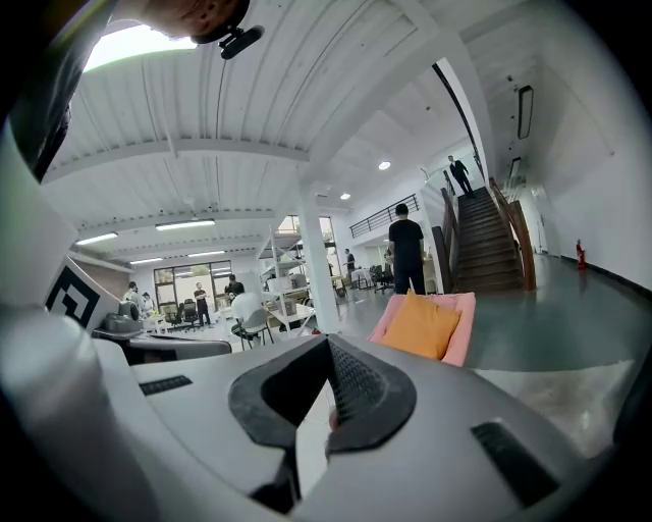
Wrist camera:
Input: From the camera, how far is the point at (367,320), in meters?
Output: 2.341 m.
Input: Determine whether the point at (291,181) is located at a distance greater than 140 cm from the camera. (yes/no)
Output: Yes.
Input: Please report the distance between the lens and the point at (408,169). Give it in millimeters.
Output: 5658 mm.
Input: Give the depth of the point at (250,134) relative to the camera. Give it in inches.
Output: 53.5 in.
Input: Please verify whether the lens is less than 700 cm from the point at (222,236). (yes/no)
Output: Yes.
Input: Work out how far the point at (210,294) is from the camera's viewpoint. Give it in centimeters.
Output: 466.6 cm.
